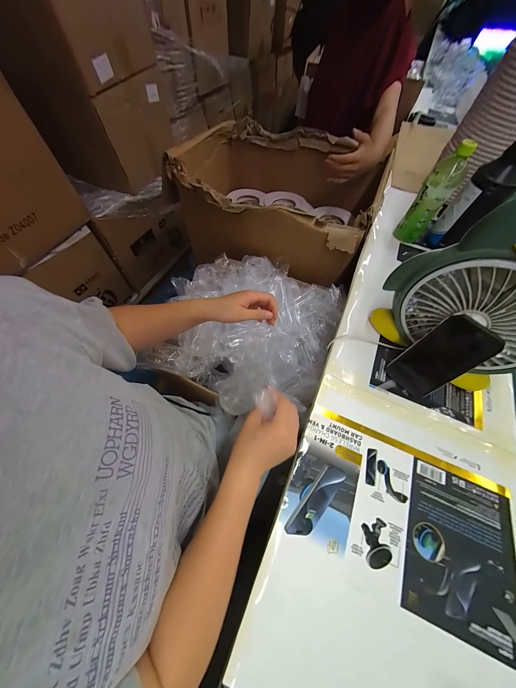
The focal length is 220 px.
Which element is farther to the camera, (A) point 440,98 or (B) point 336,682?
(A) point 440,98

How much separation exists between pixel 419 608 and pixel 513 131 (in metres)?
0.894

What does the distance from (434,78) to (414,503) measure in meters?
1.870

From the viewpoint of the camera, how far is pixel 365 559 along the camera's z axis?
0.301m

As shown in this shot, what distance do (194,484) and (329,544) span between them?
0.203 m

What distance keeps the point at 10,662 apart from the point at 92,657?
2.19 inches

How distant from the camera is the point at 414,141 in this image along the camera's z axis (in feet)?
2.962

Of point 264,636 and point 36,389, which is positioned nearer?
point 36,389

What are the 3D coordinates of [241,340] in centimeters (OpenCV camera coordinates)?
(-4.1, -1.0, 56.6)

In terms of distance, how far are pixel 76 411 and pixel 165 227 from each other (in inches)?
54.11

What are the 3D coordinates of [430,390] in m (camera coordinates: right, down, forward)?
(0.296, 0.080, 0.386)

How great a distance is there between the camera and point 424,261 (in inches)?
13.75

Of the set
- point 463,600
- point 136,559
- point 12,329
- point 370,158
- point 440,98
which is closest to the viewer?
point 12,329

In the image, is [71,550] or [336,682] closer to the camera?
[71,550]

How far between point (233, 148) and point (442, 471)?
1.177m

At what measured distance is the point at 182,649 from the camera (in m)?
0.231

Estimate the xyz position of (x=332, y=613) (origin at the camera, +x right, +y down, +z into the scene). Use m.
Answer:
(0.092, 0.335, 0.278)

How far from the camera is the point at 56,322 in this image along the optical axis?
0.225m

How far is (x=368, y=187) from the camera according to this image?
0.803m

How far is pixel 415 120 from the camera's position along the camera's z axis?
0.896 metres

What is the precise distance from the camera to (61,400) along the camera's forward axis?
7.59 inches

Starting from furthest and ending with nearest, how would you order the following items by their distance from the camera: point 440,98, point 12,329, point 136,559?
point 440,98
point 136,559
point 12,329

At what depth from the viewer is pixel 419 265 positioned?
0.357 metres
